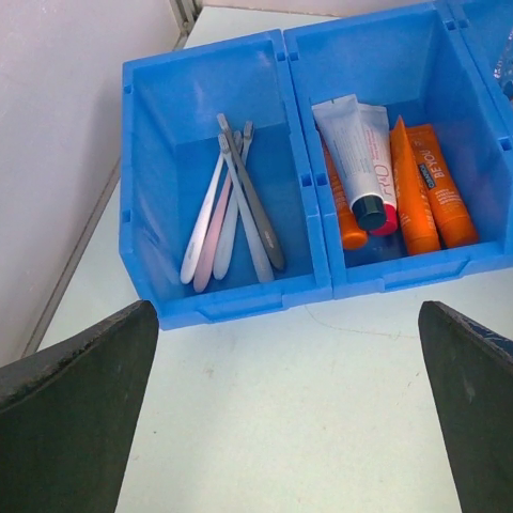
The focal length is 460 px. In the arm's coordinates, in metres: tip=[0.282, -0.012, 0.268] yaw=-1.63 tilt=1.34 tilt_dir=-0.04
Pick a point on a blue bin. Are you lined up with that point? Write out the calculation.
Blue bin: at (226, 77)
Spot straight below the gripper: (323, 423)
Offset right in the picture ≈ -0.079 m
Offset up in the picture ≈ 0.315 m
Picture right, in the arm's axes = (cos(yaw), sin(yaw)) = (cos(-1.63), sin(-1.63)) = (-0.059, -0.998)
Picture up, in the arm's axes = (-sin(yaw), cos(yaw)) = (0.998, -0.059)
Move = offset right · picture right + offset up · picture up = -0.079 · (-0.059, -0.998) + 0.315 · (0.998, -0.059) = (0.319, 0.060) m
Goal = tip + move = (0.282, -0.012) + (0.319, 0.060) = (0.601, 0.048) m
Length of the move = √(0.319² + 0.060²) = 0.325 m
Lined up (within 0.02 m)? 0.325 ≥ 0.02, so no
